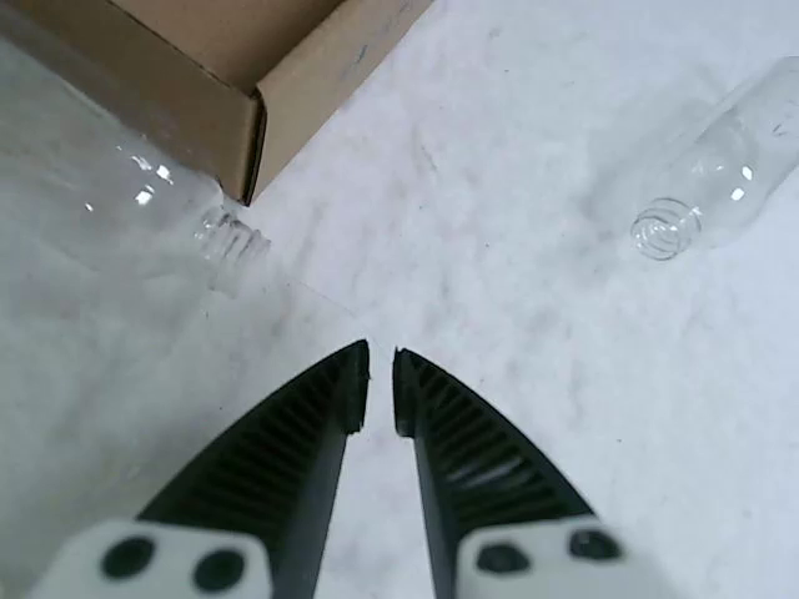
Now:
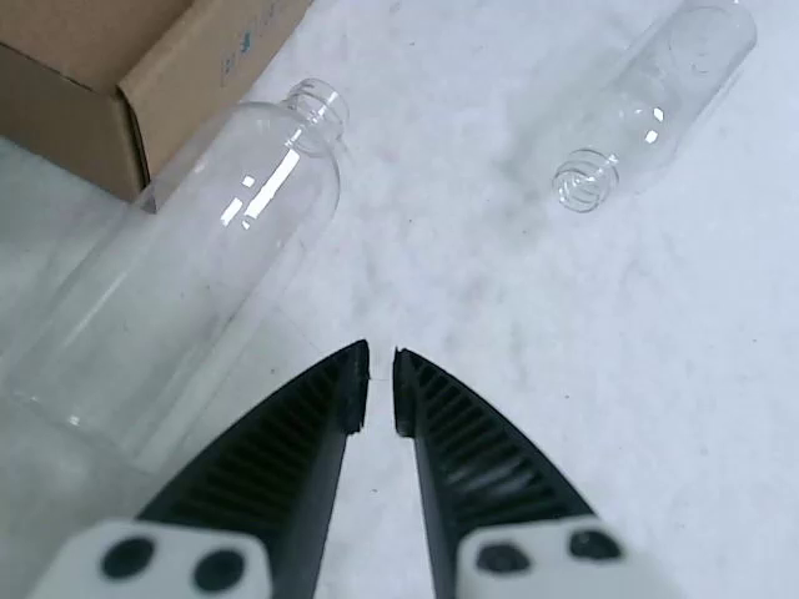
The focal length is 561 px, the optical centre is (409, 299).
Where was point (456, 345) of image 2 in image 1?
[518, 374]
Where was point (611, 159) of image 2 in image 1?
[694, 210]
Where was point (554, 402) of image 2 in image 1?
[608, 445]
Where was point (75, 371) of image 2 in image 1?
[158, 351]
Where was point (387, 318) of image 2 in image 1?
[455, 339]
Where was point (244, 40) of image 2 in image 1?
[359, 51]
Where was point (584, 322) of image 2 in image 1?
[645, 369]
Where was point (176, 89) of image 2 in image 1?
[299, 93]
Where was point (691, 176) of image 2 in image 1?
[761, 236]
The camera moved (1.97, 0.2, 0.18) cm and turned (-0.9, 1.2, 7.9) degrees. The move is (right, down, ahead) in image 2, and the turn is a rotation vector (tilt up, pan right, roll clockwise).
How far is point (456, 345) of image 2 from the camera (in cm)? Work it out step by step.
In image 1: (518, 374)
Lens distortion: small
Without the rotation = (518, 374) rotated by (0.9, -1.2, -7.9) degrees = (514, 350)
Parallax in x = 514 - 456 = 58 px
Pixels from centre = 514 - 409 = 105 px
Depth = (focal length × move right - pixels from centre × move ahead) / parallax = (561 × 1.97 - 105 × 0.18) / 58 = (1105.17 - 18.9) / 58 = 1086.27 / 58 = 18.7 cm
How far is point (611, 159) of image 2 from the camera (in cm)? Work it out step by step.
In image 1: (694, 210)
Lens distortion: small
Without the rotation = (694, 210) rotated by (0.9, -1.2, -7.9) degrees = (665, 165)
Parallax in x = 665 - 611 = 54 px
Pixels from centre = 665 - 409 = 256 px
Depth = (focal length × move right - pixels from centre × move ahead) / parallax = (561 × 1.97 - 256 × 0.18) / 54 = (1105.17 - 46.08) / 54 = 1059.09 / 54 = 19.6 cm
